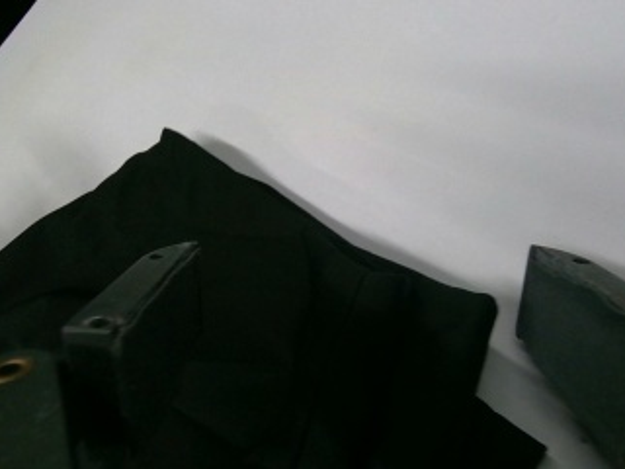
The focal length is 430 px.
Point [223, 155] is farther from the camera than point [315, 284] by 66 mm.
